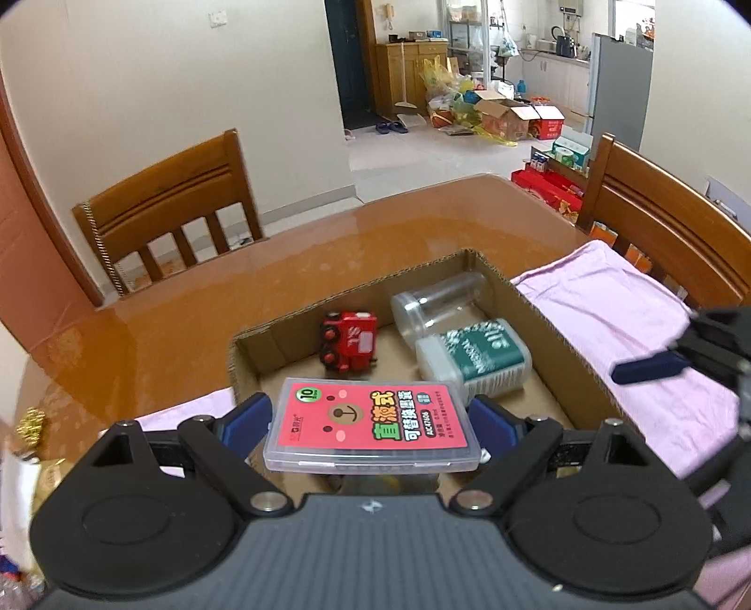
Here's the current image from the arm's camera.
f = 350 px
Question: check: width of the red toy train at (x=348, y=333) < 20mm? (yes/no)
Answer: No

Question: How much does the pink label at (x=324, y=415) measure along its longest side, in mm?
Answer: 71mm

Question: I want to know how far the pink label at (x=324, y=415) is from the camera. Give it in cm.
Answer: 13.7cm

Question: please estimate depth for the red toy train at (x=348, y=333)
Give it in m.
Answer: 0.298m

